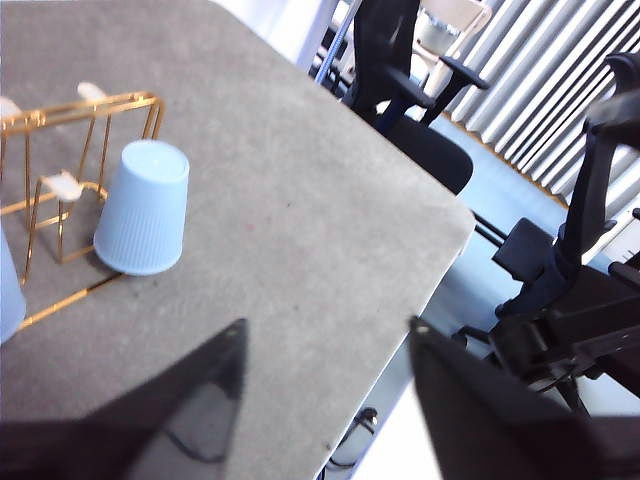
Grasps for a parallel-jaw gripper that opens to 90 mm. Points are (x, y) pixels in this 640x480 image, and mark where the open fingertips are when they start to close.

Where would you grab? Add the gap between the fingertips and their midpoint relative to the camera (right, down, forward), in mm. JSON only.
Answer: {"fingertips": [[100, 178], [196, 203]], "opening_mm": 83, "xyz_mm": [-162, -45, 416]}

